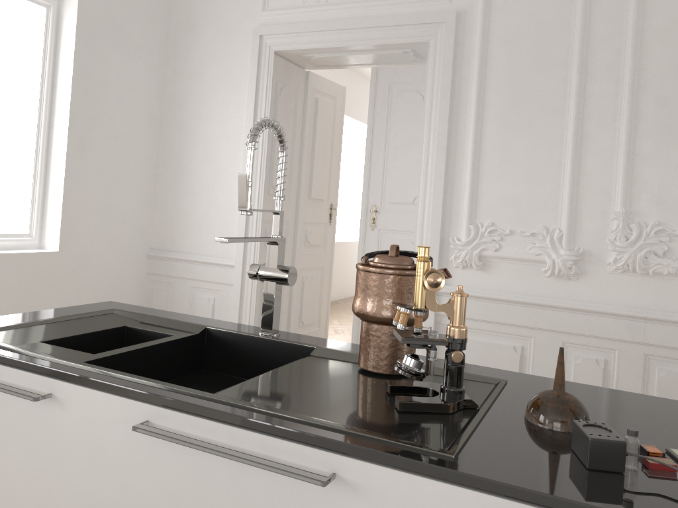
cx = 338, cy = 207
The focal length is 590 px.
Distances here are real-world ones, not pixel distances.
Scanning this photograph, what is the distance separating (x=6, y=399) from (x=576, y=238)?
10.2 ft

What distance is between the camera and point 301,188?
4.94 metres

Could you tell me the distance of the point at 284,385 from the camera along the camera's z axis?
3.82 ft

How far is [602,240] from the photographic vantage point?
3410mm

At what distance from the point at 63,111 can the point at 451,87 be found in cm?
266

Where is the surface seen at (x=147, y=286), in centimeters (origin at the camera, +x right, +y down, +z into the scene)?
(-157, 65, 482)

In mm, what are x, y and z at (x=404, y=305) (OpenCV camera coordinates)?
(127, 190, 1132)

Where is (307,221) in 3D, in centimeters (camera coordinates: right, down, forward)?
(-27, 13, 506)

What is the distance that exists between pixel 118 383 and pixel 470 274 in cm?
293

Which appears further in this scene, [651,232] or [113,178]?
[113,178]

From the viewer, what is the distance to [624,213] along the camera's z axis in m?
3.34

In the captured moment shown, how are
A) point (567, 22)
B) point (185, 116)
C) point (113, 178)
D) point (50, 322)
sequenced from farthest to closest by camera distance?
point (185, 116) → point (113, 178) → point (567, 22) → point (50, 322)

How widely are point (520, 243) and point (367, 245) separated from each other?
4.47 feet

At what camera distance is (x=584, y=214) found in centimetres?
346

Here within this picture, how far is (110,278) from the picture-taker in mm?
4463

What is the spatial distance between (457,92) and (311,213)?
6.00ft

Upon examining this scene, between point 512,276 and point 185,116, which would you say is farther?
point 185,116

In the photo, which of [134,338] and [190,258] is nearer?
[134,338]

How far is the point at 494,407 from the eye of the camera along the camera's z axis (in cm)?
110

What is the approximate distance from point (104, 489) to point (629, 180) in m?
3.17

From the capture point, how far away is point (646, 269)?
3279 mm

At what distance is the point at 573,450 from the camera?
91cm

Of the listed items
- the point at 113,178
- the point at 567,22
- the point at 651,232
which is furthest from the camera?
the point at 113,178
